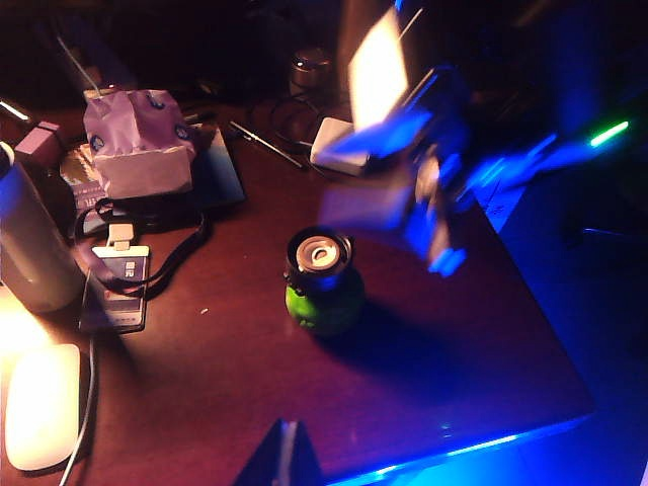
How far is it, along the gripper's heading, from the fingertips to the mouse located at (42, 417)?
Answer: In the pointing direction, the distance still to close between the jaws and the mouse located at (42, 417) is 21.3 cm.
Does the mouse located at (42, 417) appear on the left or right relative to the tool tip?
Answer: Aligning the TCP with the mouse located at (42, 417) requires a shift to the left.
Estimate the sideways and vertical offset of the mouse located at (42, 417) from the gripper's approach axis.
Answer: The alignment correction needed for the mouse located at (42, 417) in gripper coordinates is 24.8 cm to the left and 25.0 cm down.
